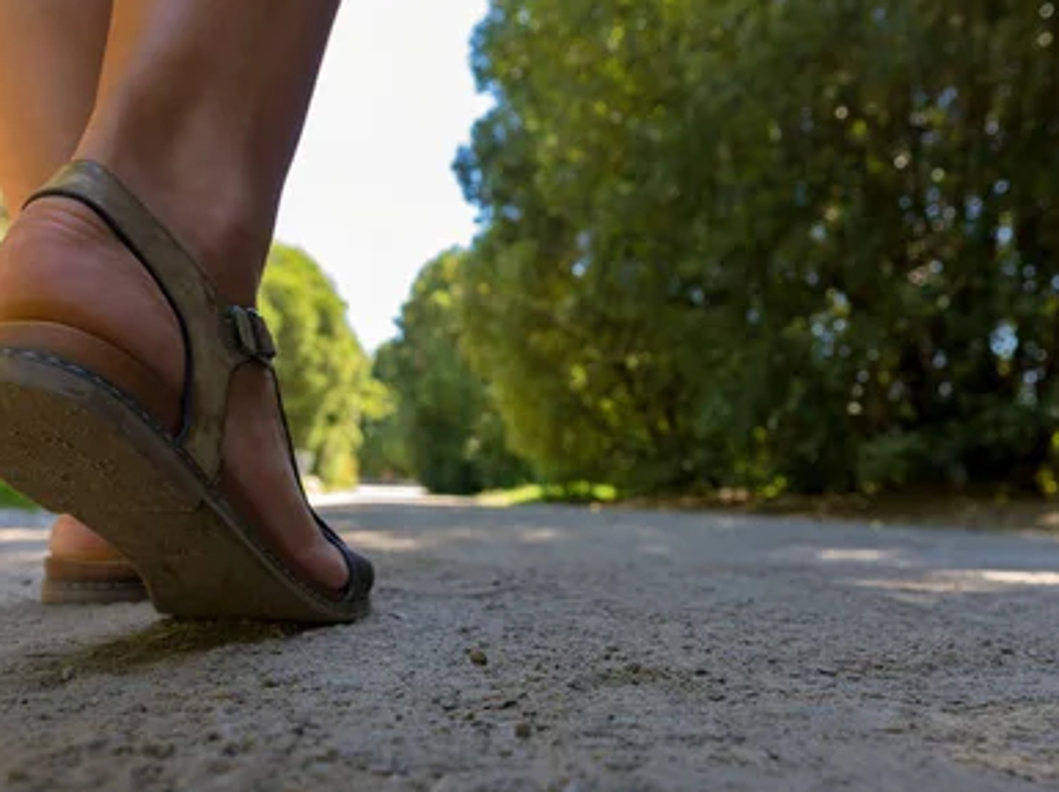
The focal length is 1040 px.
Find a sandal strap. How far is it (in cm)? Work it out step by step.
Pixel: (185, 298)
Edge pixels: (92, 160), (221, 471)
Apparent size = √((221 − 92)² + (471 − 160)²) = 337 px
True size ≈ 12.6 cm
Distance = focal length × true size ÷ apparent size = 1040 × 12.6 ÷ 337 = 38.9 cm
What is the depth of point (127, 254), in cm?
37.3
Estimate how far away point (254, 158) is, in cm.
41.0
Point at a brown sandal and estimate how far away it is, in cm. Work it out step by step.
Pixel: (136, 433)
Edge pixels: (37, 196), (279, 620)
Apparent size = √((279 − 37)² + (620 − 196)²) = 488 px
True size ≈ 17.1 cm
Distance = focal length × true size ÷ apparent size = 1040 × 17.1 ÷ 488 = 36.4 cm
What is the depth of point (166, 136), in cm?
38.9
